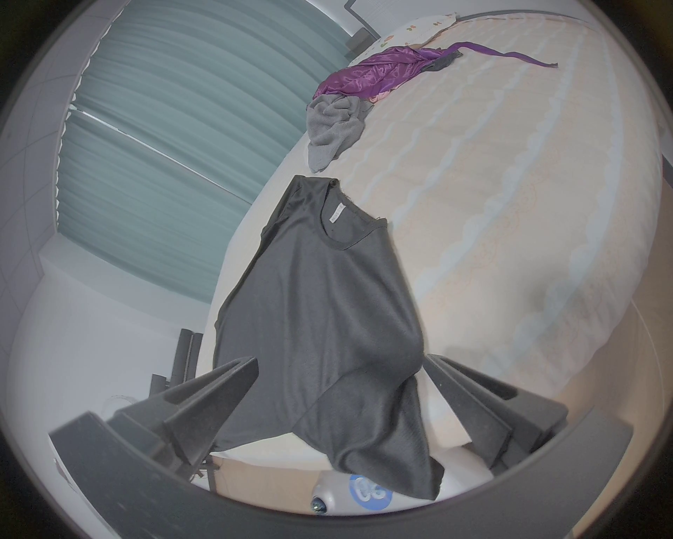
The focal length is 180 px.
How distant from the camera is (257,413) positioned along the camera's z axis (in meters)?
0.216

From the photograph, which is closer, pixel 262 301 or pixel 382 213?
pixel 382 213

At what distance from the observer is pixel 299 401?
0.564ft

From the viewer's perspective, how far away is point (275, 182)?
0.899 meters

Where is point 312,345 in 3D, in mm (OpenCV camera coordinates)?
(-27, 86, 195)

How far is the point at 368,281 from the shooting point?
17.3 cm

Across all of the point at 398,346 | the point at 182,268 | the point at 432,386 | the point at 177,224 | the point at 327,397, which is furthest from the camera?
the point at 182,268

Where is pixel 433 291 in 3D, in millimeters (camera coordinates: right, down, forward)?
(75, 17, 130)

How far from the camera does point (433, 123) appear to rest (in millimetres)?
193

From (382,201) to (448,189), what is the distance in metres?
0.080

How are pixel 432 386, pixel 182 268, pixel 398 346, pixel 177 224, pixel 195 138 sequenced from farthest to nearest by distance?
pixel 182 268
pixel 177 224
pixel 195 138
pixel 398 346
pixel 432 386

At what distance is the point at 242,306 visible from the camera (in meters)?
0.427

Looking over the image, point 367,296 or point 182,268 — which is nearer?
point 367,296

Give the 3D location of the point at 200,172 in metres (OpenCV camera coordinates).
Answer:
(-1.192, -0.851, 1.241)

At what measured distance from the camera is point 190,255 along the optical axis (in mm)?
1737

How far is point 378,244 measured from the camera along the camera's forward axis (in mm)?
183

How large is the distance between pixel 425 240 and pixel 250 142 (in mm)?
1685

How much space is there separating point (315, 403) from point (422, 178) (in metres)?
0.261

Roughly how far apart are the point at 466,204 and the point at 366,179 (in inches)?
6.32

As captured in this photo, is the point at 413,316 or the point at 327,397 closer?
the point at 413,316

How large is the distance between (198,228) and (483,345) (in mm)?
2162

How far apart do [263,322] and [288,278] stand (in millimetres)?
96

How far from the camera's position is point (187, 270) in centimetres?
184.4
